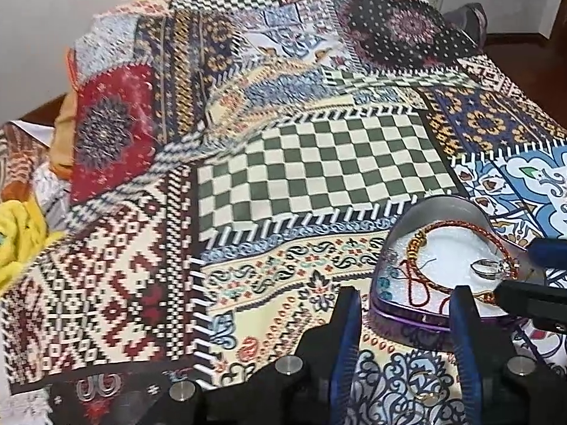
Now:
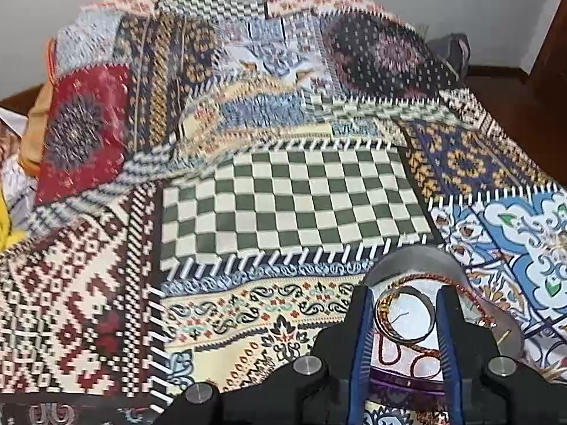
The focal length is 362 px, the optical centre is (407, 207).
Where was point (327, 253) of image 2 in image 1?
[357, 211]
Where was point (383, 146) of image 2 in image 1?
[404, 110]
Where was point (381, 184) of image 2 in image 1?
[405, 145]
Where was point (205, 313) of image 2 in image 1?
[244, 276]
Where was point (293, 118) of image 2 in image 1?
[316, 93]
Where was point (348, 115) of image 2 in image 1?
[369, 86]
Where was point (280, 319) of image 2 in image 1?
[315, 274]
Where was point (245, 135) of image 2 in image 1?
[271, 113]
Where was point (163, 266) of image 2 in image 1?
[202, 237]
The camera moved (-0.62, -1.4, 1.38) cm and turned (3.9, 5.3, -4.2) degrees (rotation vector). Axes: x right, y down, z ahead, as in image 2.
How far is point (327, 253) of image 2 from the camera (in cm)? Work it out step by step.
Match in image 1: (357, 211)
Lens distortion: small
With the camera's turn undone = (357, 211) rotated by (-3.9, -5.3, 4.2) degrees = (321, 231)
Disparity in y = 231 - 253 = -22 px
Pixels from centre = 231 - 207 = 24 px
Depth = (focal length · move down - pixels from centre · move ahead) / disparity = (362 · (-1.4) - 24 · 1.38) / (-22) = (-506.8 - 33.12) / (-22) = -539.92 / (-22) = 24.5 cm
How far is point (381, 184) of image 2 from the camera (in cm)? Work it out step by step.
Match in image 1: (405, 145)
Lens distortion: small
With the camera's turn undone = (405, 145) rotated by (-3.9, -5.3, 4.2) degrees = (375, 169)
Disparity in y = 169 - 184 = -15 px
Pixels from centre = 169 - 207 = -38 px
Depth = (focal length · move down - pixels from centre · move ahead) / disparity = (362 · (-1.4) - (-38) · 1.38) / (-15) = (-506.8 - (-52.44)) / (-15) = -454.36 / (-15) = 30.3 cm
